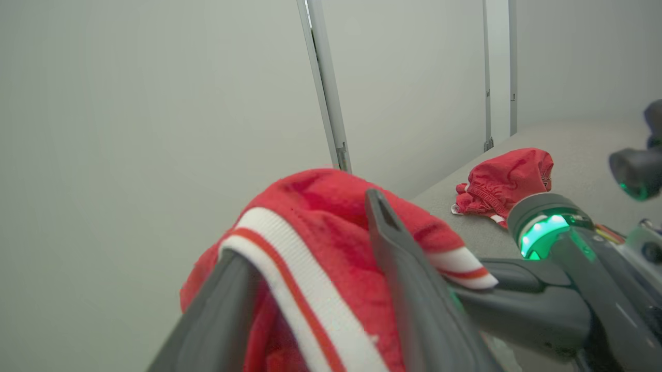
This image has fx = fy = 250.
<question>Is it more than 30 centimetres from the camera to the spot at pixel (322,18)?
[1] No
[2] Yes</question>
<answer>2</answer>
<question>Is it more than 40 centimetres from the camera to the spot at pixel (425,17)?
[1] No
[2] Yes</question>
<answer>2</answer>
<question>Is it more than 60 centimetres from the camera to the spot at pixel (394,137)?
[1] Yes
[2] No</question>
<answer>1</answer>
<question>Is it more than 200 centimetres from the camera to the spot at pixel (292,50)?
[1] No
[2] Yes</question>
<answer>1</answer>
